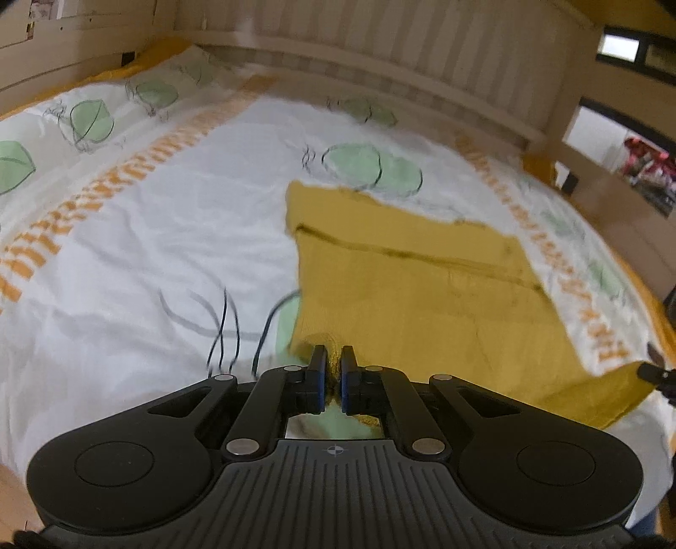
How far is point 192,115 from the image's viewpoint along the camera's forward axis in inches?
26.33

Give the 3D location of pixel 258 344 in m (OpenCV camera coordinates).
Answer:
(-0.062, 0.051, 0.251)

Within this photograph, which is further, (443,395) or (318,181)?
(318,181)

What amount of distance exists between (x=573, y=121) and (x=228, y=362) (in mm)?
1667

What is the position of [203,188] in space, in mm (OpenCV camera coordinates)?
(-189, -137, 416)

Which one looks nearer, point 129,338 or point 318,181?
point 129,338

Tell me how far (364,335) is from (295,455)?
0.743 feet

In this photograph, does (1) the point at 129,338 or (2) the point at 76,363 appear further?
(1) the point at 129,338

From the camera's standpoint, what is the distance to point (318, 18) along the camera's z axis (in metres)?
0.960

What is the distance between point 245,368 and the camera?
23.6cm

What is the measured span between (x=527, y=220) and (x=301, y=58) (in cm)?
108.5

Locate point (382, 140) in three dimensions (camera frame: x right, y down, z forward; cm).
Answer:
(14.0, -41.1, 83.7)

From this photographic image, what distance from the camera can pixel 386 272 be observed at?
0.370m

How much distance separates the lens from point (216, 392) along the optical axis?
0.082m

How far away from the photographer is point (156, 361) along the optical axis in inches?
7.08

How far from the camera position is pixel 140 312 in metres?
0.232

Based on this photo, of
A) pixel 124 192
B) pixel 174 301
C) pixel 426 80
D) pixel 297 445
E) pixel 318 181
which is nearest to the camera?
pixel 297 445

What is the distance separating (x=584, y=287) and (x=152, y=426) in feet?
2.408

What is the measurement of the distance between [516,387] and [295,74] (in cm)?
132.1

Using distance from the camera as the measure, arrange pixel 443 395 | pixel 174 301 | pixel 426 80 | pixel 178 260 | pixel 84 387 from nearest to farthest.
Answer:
pixel 443 395, pixel 84 387, pixel 174 301, pixel 178 260, pixel 426 80

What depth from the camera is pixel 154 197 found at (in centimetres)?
36.8

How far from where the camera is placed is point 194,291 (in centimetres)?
27.5

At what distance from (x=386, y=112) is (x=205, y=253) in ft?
3.460
